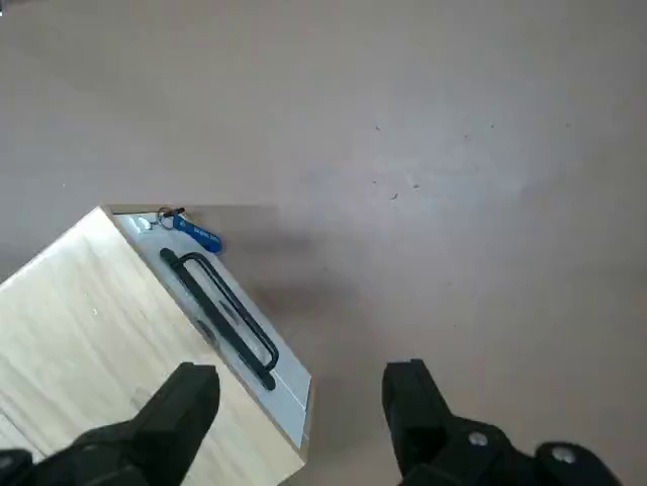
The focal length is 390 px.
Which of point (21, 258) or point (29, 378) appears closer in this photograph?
point (29, 378)

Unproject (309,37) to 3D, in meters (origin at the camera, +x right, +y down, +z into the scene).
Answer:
(-0.025, -0.305, 0.568)

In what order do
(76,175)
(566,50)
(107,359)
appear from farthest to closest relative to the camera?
(76,175) → (566,50) → (107,359)

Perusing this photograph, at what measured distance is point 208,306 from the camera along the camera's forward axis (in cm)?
44.0

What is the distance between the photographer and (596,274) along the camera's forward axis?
0.591m

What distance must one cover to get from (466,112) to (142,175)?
1.628ft

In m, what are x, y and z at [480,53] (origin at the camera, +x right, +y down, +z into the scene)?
(0.223, -0.281, 0.562)

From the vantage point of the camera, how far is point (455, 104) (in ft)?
1.872

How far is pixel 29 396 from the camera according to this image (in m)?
0.409

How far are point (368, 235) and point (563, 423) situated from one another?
17.12 inches

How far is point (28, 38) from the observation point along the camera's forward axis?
0.581 m

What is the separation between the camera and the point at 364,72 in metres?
0.570

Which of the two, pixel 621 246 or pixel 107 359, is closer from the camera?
pixel 107 359

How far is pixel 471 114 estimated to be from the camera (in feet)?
1.874

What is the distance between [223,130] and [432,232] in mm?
349

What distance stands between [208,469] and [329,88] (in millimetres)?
512

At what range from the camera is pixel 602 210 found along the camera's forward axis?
1.903 feet

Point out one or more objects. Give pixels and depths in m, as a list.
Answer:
- little pale hook (145,223): 0.438 m
- tiny dark key (175,213): 0.500 m
- blue tag (198,233): 0.522 m
